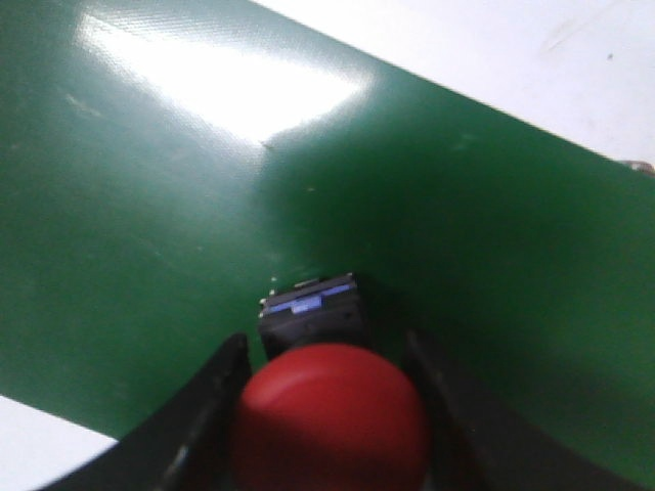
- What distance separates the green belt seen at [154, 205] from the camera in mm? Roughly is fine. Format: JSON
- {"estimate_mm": 160}
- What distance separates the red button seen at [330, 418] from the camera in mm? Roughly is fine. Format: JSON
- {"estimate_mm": 84}
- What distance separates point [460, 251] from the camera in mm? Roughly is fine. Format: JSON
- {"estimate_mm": 164}
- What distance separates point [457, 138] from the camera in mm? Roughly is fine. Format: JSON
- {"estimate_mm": 159}
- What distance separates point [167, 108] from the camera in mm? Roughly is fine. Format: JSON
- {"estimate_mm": 157}
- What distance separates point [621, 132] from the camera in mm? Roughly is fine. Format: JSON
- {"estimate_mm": 228}
